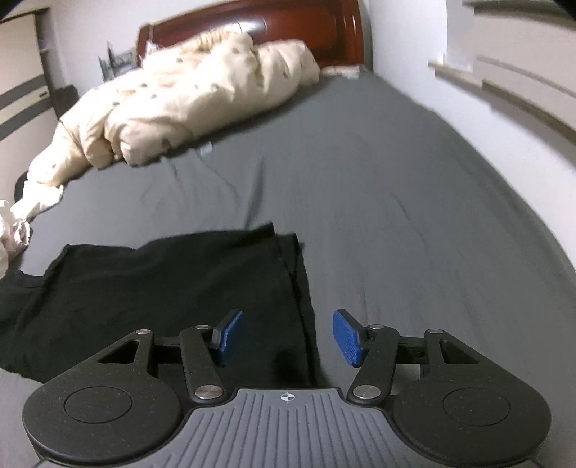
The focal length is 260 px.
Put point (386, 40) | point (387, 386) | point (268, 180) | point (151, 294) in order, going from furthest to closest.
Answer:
point (386, 40) > point (268, 180) > point (151, 294) > point (387, 386)

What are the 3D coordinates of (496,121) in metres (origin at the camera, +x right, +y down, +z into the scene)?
(0.378, -0.232, 0.336)

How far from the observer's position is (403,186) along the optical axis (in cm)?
33.3

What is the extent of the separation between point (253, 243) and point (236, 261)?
26mm

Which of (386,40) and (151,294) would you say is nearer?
(151,294)

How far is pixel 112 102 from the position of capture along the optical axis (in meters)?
0.527

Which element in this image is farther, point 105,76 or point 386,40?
point 105,76

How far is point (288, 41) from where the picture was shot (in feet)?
4.118

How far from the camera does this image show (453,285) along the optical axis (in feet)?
0.695

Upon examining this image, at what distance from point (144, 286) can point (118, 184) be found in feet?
1.185

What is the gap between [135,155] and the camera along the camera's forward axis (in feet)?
1.685

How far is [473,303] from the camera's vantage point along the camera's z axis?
19.3cm

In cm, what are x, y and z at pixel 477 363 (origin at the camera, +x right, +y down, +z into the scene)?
(5.7, 3.5, 6.1)

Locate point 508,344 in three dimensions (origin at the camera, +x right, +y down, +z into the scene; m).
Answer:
(0.183, 0.079, 0.156)

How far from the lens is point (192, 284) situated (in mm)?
248

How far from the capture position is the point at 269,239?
27.4 centimetres

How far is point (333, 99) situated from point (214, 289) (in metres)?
0.723

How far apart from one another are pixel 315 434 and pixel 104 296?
29.5 cm

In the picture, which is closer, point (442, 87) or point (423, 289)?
point (423, 289)

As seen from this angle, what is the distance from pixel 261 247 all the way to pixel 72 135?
0.729m

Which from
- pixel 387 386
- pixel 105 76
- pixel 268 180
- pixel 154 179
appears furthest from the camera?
pixel 105 76

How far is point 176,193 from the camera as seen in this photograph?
0.402 meters

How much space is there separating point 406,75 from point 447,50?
37.9 cm
